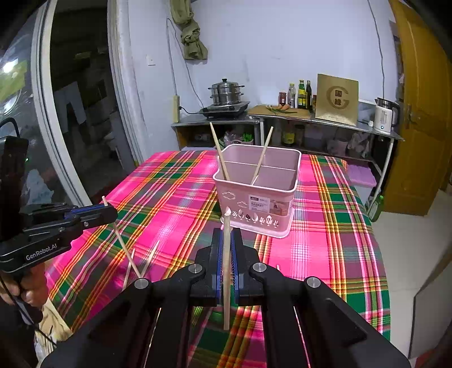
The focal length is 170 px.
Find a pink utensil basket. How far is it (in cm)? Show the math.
Position in the image: (261, 207)
Opposite edges: (215, 185), (294, 194)
Span in pixels = √((294 − 215)² + (194 − 185)²) = 80 px
Actual span ≈ 13.5 cm
Distance from the camera = focal length × actual span ÷ span in pixels = 170 × 13.5 ÷ 80 = 28.7 cm
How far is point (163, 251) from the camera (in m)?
0.315
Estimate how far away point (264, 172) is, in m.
0.302
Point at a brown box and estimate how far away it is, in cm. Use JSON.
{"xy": [336, 93], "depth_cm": 78.4}
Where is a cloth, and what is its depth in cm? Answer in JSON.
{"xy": [167, 201], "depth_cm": 44.8}
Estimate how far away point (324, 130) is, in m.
1.232
